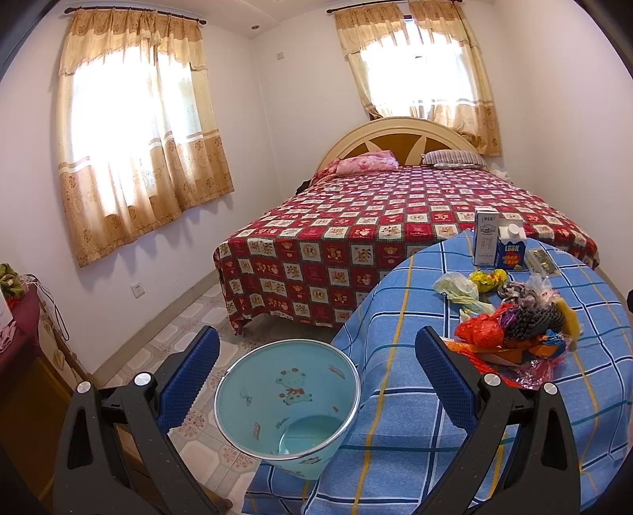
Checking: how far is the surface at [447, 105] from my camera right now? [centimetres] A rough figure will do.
Its depth is about 197 cm.
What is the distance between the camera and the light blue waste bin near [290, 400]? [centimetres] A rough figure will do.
I'd say 46 cm.
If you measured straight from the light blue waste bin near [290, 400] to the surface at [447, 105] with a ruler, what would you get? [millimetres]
That's roughly 2881 mm.
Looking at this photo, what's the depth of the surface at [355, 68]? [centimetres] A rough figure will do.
Around 206 cm.
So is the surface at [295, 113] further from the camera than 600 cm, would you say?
no
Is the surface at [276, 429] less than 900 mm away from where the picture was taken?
yes
